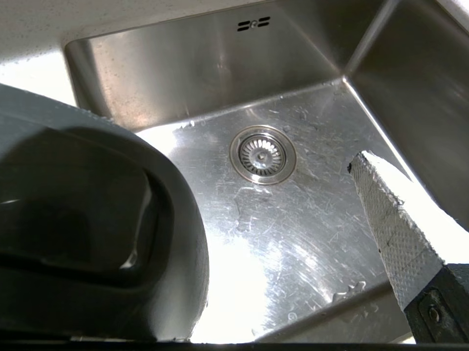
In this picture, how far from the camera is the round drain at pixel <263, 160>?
~566 mm

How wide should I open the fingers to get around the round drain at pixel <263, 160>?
~116 mm

